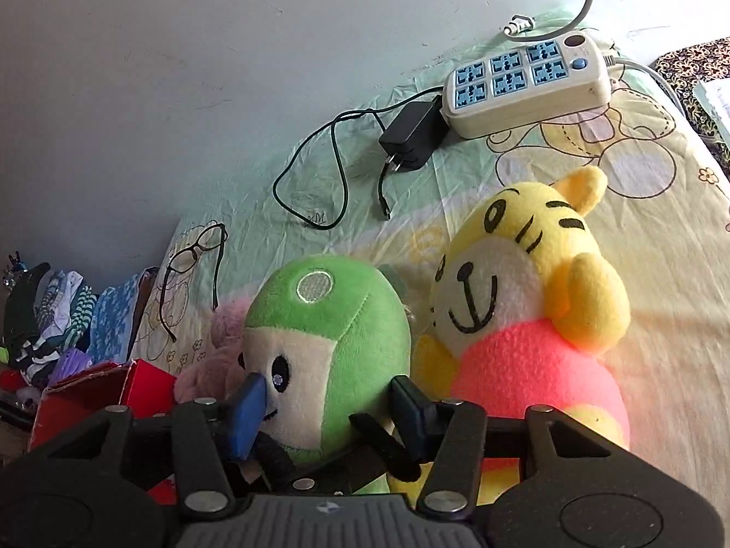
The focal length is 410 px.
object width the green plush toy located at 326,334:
54 mm
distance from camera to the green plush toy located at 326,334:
132 mm
